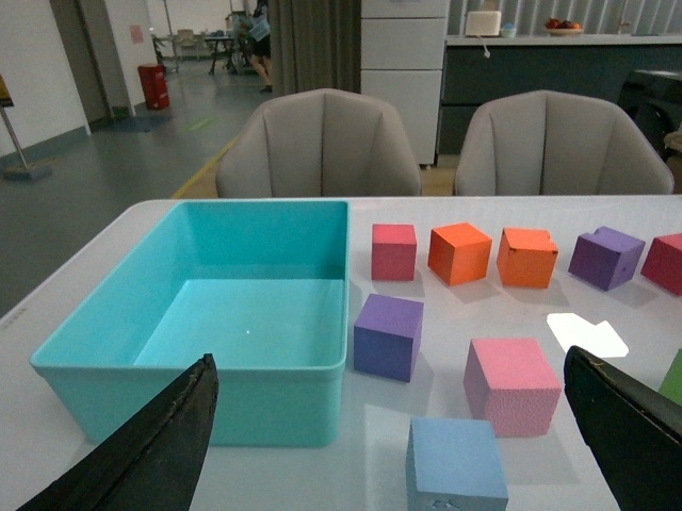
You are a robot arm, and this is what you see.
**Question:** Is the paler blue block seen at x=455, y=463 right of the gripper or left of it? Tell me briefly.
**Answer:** Right, no doubt.

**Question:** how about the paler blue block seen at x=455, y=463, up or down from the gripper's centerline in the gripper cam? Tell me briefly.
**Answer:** Down in the wrist-cam view.

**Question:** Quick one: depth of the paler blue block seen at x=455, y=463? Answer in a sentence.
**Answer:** Its depth is about 28.4 cm.

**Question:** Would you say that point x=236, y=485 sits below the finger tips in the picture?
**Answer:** Yes.

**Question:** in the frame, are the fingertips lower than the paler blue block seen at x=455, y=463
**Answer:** No.

